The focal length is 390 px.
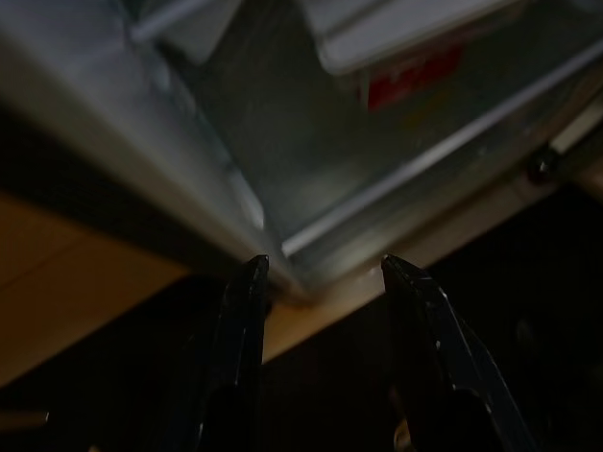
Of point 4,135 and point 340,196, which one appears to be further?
point 340,196

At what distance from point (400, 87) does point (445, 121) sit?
81 millimetres

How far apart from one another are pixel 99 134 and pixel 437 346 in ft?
0.342

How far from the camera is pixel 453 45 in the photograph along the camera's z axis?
372mm

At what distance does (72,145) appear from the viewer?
0.105m

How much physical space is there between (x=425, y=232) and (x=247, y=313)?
0.674m

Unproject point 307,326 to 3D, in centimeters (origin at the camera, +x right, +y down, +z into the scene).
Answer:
(1.1, 17.5, 67.7)

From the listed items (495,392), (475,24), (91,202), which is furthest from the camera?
(475,24)

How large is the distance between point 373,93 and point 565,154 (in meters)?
0.428

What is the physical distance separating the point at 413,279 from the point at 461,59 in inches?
18.40

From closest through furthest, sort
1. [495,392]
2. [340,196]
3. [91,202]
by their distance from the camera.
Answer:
1. [495,392]
2. [91,202]
3. [340,196]

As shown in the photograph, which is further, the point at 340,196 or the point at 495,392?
the point at 340,196

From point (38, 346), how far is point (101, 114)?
85.3 centimetres

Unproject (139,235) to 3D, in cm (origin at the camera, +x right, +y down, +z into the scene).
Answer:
(-6.5, 0.4, 15.8)

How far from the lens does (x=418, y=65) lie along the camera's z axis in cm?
39.0

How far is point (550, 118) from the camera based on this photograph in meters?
0.614

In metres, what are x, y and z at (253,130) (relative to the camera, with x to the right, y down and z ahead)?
(-0.064, -0.127, 0.518)

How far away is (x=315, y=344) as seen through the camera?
0.667m

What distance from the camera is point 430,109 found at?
47.3 cm

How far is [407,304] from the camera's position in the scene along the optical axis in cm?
8.8

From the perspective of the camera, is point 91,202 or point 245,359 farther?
point 91,202

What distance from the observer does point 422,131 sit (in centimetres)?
47.0

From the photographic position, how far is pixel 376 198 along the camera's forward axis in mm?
438
